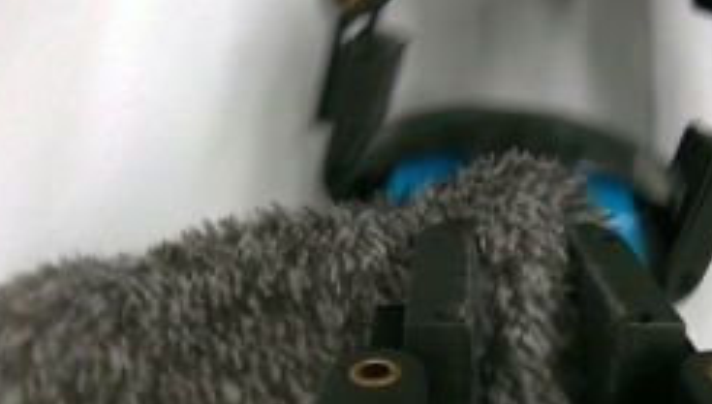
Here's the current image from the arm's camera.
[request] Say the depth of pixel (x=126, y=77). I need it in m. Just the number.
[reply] 0.166
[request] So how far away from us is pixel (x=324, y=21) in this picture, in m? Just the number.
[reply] 0.173
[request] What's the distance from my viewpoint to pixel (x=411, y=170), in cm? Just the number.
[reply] 12.7
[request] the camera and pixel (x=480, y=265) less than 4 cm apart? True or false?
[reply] false
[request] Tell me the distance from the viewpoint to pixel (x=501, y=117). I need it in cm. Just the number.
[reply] 12.3
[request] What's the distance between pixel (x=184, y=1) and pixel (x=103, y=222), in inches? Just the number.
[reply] 2.4
